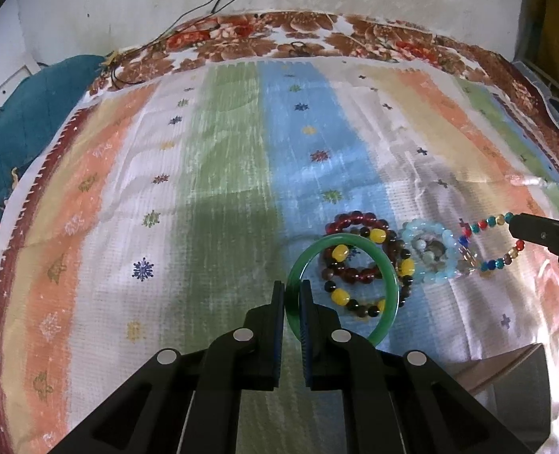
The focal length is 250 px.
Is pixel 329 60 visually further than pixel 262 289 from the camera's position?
Yes

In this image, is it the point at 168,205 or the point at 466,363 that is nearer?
the point at 466,363

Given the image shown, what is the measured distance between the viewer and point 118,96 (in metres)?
0.421

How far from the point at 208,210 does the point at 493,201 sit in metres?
0.343

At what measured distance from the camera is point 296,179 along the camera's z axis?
9.88 inches

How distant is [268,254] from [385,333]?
121 mm

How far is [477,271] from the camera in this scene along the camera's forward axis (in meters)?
0.179

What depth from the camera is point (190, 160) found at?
274 millimetres

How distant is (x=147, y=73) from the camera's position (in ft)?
1.543

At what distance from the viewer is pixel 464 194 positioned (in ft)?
0.754

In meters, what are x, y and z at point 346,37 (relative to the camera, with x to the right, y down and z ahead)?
(0.178, -0.529, 0.513)

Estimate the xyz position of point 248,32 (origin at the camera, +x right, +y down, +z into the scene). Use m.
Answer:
(-0.098, -0.569, 0.546)

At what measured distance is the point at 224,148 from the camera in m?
0.282

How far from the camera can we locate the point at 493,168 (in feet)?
0.861

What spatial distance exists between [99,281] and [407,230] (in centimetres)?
30.4

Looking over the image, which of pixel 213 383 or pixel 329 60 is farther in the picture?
pixel 329 60

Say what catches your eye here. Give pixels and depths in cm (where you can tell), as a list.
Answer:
- brown floral bedspread (307, 34): 52.3 cm
- teal cloth (16, 134)
- dark red bead bracelet (353, 218)
- striped cloth (206, 165): 26.7 cm
- pale blue bead bracelet (425, 228)
- cardboard box (502, 369)

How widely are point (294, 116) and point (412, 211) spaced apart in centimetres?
20.2
